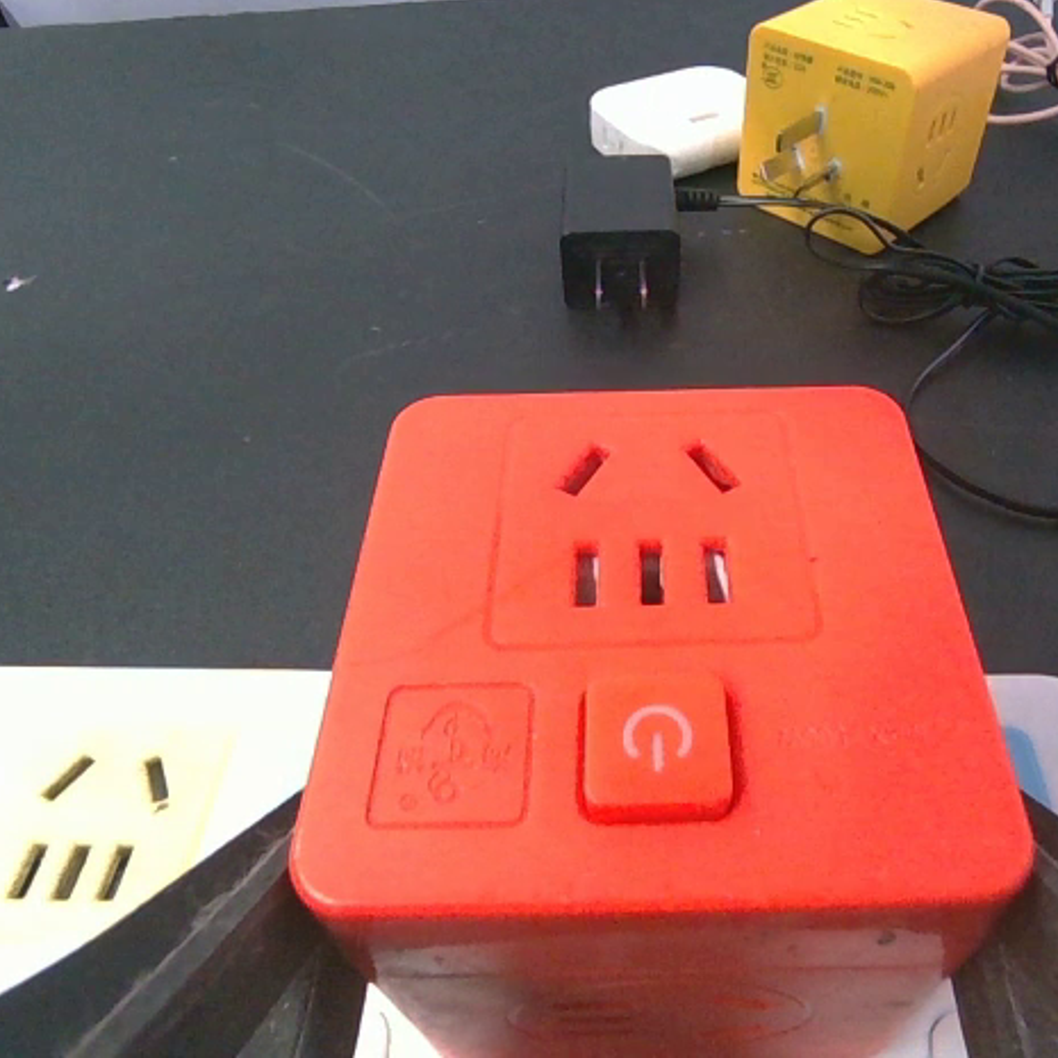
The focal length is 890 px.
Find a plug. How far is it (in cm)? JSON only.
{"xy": [620, 210], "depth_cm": 26.1}
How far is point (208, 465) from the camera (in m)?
0.23
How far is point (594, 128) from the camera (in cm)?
34.2
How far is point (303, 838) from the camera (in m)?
0.07
